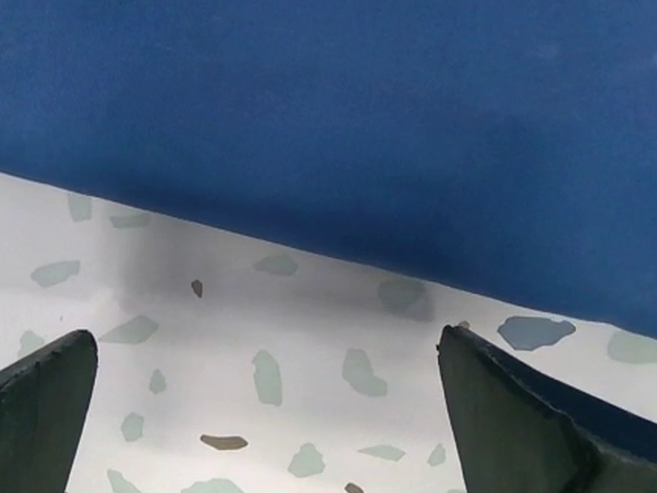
distant one of the spot at (602, 35), the spot at (605, 343) = The spot at (605, 343).
the spot at (146, 241) range from camera = 154 mm.
the spot at (434, 397) depth from viewpoint = 173 mm.
camera-to-spot at (542, 313) distance = 160 mm.
the spot at (647, 313) observed depth = 156 mm.
viewer distance to the spot at (576, 355) = 166 mm.
